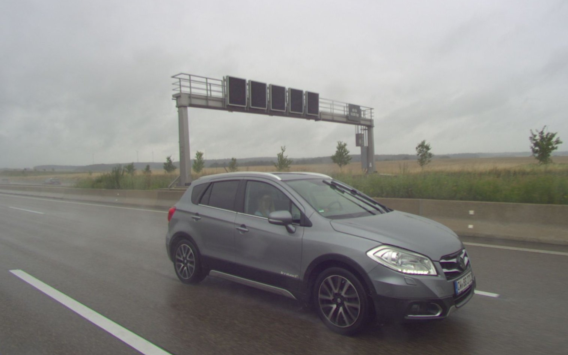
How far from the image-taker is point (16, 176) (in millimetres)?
3880

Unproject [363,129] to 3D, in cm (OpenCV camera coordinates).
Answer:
(729, -428, 3399)

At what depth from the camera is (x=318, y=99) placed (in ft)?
88.6

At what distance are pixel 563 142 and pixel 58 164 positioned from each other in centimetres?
3547

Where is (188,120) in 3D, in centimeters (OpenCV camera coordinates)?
(-500, -291, 1963)

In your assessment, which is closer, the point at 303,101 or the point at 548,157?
the point at 303,101

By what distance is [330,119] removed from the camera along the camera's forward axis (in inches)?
1136

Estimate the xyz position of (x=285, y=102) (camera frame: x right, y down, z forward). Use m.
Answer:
(0.12, -4.78, 24.58)

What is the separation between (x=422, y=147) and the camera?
36691mm

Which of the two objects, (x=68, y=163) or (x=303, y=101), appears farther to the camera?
(x=303, y=101)

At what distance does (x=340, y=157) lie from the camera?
140 ft

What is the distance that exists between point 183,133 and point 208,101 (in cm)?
234

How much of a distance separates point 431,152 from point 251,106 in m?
21.3

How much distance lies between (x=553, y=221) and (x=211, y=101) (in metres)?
16.7

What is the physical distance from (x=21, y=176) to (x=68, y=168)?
452 mm

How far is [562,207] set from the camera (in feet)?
26.6

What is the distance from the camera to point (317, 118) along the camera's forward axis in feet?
90.0

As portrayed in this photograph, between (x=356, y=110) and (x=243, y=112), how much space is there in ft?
43.0

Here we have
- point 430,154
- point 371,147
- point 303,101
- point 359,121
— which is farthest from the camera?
point 430,154

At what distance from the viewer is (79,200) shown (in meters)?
26.5

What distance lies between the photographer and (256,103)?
2257cm

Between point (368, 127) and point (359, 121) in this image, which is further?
point (368, 127)

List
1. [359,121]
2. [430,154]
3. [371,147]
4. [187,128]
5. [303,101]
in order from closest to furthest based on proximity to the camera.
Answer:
[187,128] < [303,101] < [359,121] < [371,147] < [430,154]
